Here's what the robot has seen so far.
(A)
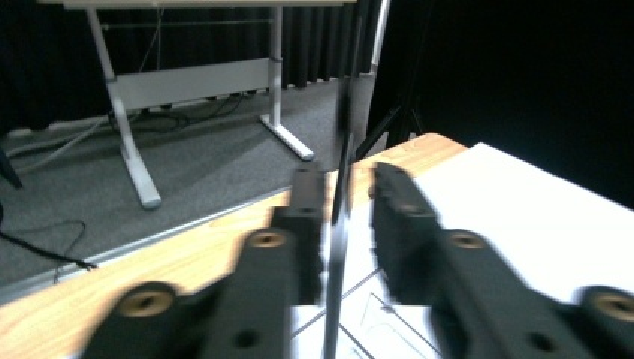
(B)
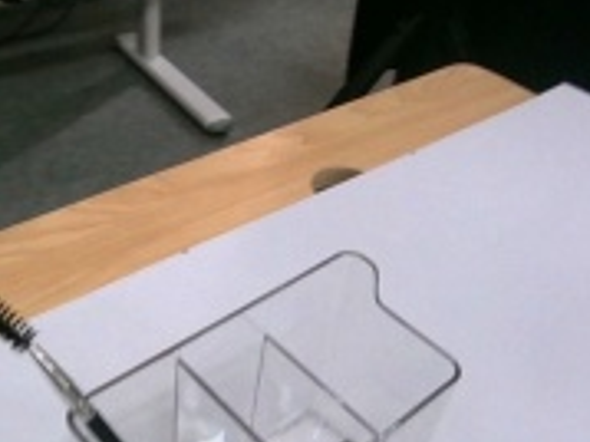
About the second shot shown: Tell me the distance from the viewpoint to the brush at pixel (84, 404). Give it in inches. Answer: 8 in
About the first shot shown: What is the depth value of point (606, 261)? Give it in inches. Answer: 15 in
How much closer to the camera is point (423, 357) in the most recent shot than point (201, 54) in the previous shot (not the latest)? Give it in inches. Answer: 59 in
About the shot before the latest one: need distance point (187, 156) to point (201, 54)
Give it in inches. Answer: 23 in
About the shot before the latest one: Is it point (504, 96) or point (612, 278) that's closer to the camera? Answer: point (612, 278)
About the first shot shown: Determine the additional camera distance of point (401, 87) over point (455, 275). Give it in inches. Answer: 53 in
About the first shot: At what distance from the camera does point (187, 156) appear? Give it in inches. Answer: 63 in
